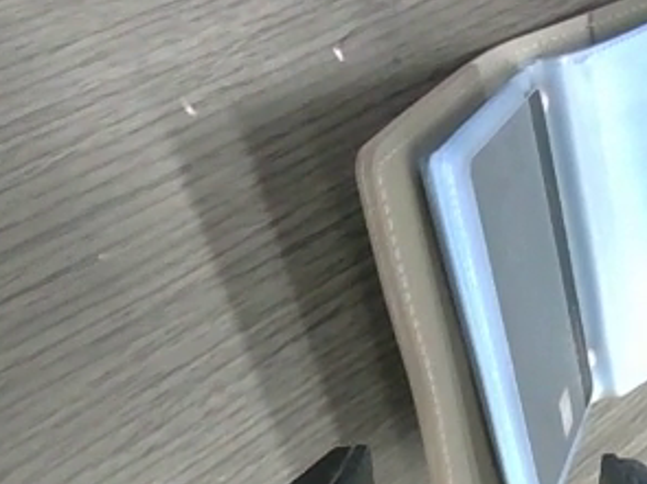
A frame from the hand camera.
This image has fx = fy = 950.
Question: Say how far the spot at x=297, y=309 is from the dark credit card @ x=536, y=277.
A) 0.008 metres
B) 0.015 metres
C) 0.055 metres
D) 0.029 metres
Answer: C)

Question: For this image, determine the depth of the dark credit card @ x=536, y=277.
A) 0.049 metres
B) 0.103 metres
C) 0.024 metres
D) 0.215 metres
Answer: D)

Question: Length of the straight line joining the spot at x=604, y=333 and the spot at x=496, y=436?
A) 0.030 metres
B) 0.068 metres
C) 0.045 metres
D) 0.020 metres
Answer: B)

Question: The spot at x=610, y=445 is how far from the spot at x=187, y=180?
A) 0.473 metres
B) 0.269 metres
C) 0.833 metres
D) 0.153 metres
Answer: D)

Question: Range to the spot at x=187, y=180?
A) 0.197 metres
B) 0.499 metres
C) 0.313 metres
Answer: A)

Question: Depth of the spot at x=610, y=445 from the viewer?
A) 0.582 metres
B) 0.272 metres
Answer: B)

